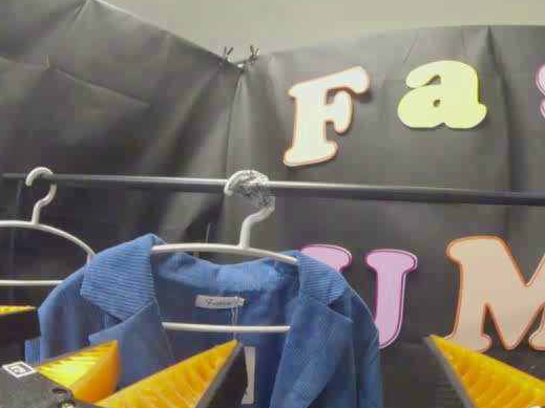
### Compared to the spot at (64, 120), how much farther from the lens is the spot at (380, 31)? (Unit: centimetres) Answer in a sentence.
The offset in depth of the spot at (380, 31) relative to the spot at (64, 120) is 21.2 cm.

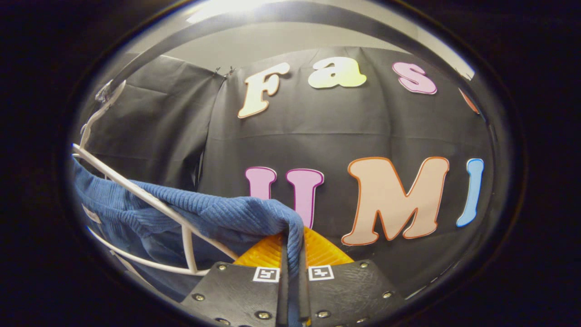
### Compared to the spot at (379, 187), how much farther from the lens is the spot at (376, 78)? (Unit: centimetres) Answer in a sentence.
The offset in depth of the spot at (376, 78) relative to the spot at (379, 187) is 5.5 cm.

